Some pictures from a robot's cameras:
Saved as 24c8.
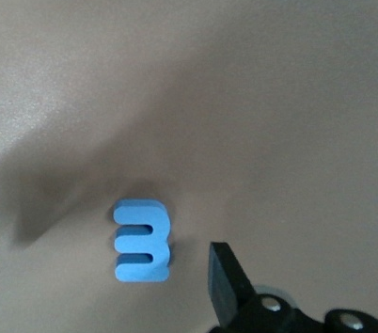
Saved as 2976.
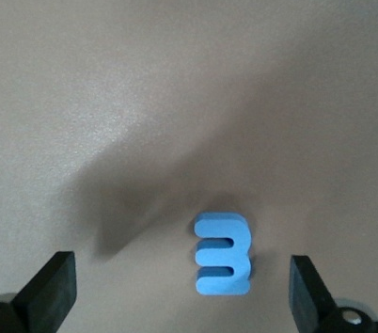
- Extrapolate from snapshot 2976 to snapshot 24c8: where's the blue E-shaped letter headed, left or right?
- Left.
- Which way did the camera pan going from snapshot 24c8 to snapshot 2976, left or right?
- Left.
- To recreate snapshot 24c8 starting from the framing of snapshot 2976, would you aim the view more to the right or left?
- Right.
